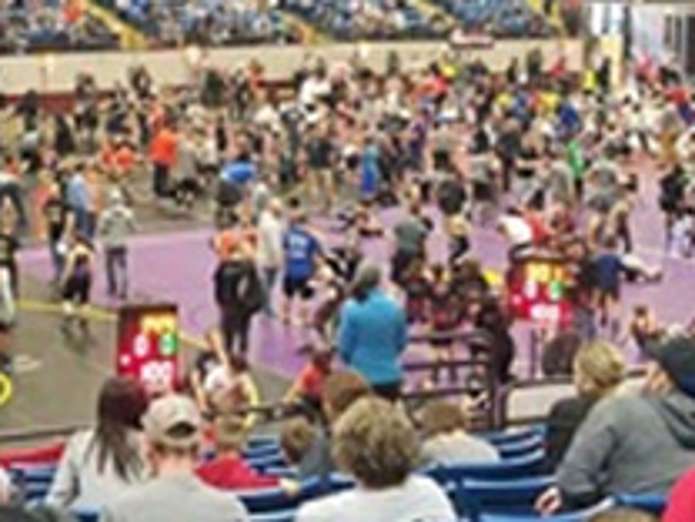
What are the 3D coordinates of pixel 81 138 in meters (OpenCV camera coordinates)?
(-5.22, -2.40, 34.85)

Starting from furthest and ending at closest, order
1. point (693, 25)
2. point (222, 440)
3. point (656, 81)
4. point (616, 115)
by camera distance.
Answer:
point (693, 25), point (656, 81), point (616, 115), point (222, 440)

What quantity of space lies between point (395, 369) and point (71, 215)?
9.49 metres

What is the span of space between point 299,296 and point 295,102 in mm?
17099

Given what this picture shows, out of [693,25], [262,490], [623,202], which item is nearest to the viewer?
[262,490]

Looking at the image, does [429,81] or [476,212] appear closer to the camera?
[476,212]

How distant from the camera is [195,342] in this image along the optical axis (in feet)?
66.5

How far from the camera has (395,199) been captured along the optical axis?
30214 millimetres

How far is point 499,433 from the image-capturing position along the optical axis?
12.8m

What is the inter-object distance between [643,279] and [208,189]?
27.9ft

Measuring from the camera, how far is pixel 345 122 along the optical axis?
114 ft

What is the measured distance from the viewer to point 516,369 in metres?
19.8

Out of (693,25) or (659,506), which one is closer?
(659,506)

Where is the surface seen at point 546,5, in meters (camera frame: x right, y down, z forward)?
(6.01, -7.79, 55.36)

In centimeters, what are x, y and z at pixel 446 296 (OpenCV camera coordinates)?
(104, 38, 1927)

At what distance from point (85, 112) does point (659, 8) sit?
84.7ft

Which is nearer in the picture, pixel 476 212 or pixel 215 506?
pixel 215 506

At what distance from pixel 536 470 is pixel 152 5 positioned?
1510 inches

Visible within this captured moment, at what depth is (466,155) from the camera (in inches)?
1226

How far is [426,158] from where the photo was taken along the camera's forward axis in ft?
107

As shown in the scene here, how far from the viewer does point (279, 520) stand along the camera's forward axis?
23.5ft

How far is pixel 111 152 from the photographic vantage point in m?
30.0

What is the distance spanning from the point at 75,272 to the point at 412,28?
31.3 metres
